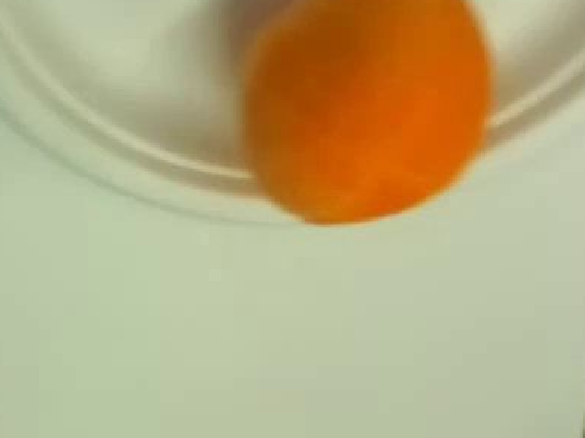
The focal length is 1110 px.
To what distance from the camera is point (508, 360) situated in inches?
14.01

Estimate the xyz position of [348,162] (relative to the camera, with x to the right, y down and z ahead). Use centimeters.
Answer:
(1.1, -1.1, 23.3)

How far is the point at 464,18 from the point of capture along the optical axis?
0.783 ft

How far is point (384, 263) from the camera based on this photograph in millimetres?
320

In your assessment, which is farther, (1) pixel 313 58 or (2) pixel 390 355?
(2) pixel 390 355

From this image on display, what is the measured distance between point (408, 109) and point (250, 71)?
0.03 m

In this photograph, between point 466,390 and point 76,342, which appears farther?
point 466,390

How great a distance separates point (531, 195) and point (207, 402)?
0.11 m

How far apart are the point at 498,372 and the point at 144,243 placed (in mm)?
125

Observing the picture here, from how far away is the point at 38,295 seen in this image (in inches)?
11.86

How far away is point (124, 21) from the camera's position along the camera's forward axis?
248 millimetres

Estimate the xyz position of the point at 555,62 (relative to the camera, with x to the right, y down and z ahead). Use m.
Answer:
(0.059, -0.036, 0.276)

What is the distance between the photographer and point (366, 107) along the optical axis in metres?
0.23

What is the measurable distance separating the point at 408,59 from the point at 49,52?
0.08 meters

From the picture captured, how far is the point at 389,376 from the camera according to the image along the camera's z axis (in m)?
0.35

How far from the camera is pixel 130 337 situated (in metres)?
0.32
